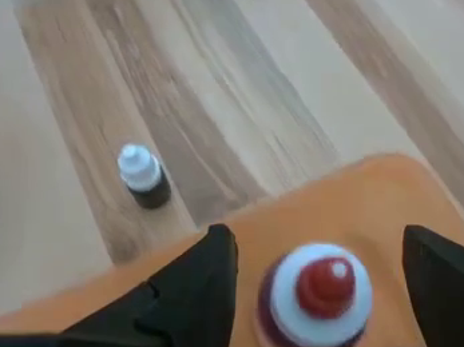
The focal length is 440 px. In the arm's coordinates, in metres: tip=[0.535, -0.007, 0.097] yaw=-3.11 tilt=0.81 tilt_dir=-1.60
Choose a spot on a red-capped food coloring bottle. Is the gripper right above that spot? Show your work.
Red-capped food coloring bottle: pixel (314, 296)
Going straight down, the gripper lands at: (315, 254)
Offset right in the picture ≈ 0.000 m
Offset up in the picture ≈ -0.012 m
Picture right, in the arm's axes = (cos(yaw), sin(yaw)) = (cos(-3.11), sin(-3.11)) = (-1.000, -0.032)
Picture up, in the arm's axes = (-sin(yaw), cos(yaw)) = (0.032, -1.000)
Move = offset right × picture right + offset up × picture up = 0.000 × (-1.000, -0.032) + (-0.012) × (0.032, -1.000) = (0.000, 0.012) m
Goal = tip + move = (0.535, -0.007) + (0.000, 0.012) = (0.535, 0.005) m
Distance to move = √(0.000² + 0.012²) = 0.012 m
Lined up (within 0.02 m)? 0.012 < 0.02, so yes
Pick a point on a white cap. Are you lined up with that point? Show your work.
White cap: pixel (139, 166)
Going straight down, the gripper lands at: (315, 254)
Offset right in the picture ≈ -0.068 m
Offset up in the picture ≈ 0.053 m
Picture right, in the arm's axes = (cos(yaw), sin(yaw)) = (cos(-3.11), sin(-3.11)) = (-1.000, -0.032)
Picture up, in the arm's axes = (-sin(yaw), cos(yaw)) = (0.032, -1.000)
Move = offset right × picture right + offset up × picture up = -0.068 × (-1.000, -0.032) + 0.053 × (0.032, -1.000) = (0.070, -0.051) m
Goal = tip + move = (0.535, -0.007) + (0.070, -0.051) = (0.605, -0.058) m
Distance to move = √(0.070² + (-0.051)²) = 0.087 m
Lined up (within 0.02 m)? 0.087 ≥ 0.02, so no
